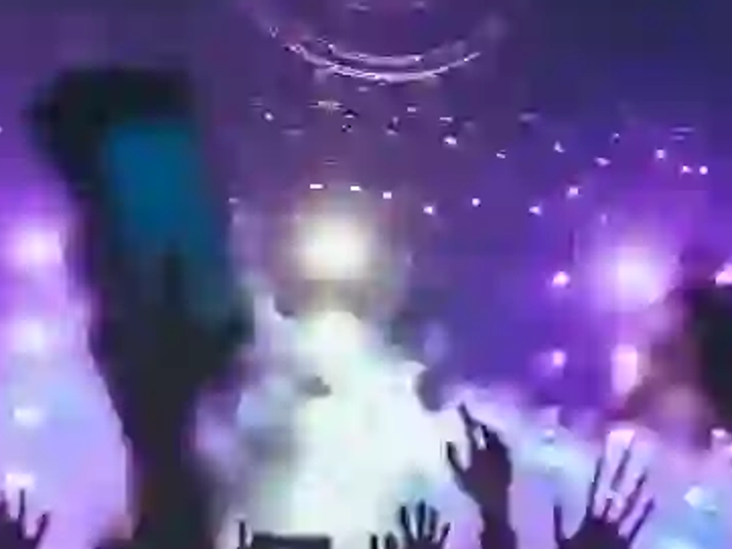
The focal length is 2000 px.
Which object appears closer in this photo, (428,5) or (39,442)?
(428,5)

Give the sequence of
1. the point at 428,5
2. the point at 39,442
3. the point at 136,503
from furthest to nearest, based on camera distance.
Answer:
the point at 39,442
the point at 428,5
the point at 136,503

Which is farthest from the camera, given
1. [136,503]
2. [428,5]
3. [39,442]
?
[39,442]

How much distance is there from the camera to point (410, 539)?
5.09m

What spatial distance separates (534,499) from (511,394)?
1788 millimetres

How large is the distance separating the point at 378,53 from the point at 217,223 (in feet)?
62.2

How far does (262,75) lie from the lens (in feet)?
75.2

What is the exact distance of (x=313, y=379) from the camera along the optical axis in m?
24.2

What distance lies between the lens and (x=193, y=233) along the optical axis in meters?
2.76

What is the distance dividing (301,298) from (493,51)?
12.1 feet

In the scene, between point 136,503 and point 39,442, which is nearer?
point 136,503

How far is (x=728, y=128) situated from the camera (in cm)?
2511

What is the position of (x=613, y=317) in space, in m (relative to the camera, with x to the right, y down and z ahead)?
(2.95, 0.51, 23.86)

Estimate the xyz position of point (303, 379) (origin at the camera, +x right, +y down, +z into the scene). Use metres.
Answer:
(-0.76, 1.28, 24.21)

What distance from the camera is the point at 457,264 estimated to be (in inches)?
951

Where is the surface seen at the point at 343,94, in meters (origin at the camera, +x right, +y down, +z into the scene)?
(-0.25, -2.06, 23.06)

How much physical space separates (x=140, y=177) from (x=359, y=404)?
72.5 ft

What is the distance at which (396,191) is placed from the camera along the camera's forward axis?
2377cm

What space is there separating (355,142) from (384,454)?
13.1 feet

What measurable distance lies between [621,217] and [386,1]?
487 cm

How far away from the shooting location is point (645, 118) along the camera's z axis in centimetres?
2469

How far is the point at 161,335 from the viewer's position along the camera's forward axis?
2.84 m

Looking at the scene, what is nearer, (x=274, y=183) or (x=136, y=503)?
(x=136, y=503)
